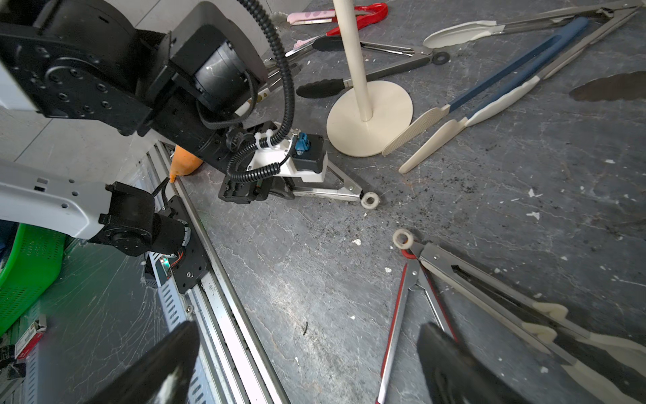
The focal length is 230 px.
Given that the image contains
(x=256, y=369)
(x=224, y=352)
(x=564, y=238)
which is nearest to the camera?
(x=564, y=238)

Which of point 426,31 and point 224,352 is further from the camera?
point 426,31

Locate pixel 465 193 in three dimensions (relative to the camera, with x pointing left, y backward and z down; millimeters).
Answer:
(-195, -284, -10)

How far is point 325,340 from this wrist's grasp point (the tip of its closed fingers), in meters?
0.227

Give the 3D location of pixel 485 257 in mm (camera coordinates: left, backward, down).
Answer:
(-197, -255, 58)

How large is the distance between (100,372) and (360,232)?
1.722 ft

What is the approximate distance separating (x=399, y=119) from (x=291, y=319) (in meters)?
0.320

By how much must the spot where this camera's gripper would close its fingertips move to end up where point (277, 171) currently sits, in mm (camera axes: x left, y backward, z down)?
(37, -148, -82)

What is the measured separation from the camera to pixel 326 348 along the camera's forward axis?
287 mm

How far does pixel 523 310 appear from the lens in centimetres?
21.5

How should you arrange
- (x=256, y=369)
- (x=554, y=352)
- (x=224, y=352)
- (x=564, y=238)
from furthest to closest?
1. (x=224, y=352)
2. (x=256, y=369)
3. (x=564, y=238)
4. (x=554, y=352)

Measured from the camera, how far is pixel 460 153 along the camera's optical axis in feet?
0.993

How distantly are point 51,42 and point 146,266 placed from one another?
413mm

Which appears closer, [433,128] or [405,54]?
[433,128]

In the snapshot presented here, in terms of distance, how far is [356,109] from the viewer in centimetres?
38.7

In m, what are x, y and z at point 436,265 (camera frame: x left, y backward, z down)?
(-0.135, -0.243, 0.064)

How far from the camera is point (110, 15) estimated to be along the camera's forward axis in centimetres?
18.4

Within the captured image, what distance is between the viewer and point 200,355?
7.9 centimetres

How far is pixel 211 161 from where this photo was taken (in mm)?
256

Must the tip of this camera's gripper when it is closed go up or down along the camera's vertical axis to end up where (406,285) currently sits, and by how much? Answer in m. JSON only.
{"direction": "down", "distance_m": 0.039}

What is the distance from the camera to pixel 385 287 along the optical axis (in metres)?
0.284

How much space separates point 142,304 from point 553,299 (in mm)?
604

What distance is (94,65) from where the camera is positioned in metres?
0.162

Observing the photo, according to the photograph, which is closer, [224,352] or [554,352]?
[554,352]

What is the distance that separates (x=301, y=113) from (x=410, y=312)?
0.360 m

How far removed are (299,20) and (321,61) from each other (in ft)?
0.277

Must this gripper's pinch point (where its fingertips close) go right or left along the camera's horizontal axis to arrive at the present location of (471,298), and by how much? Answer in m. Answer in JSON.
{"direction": "right", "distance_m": 0.162}
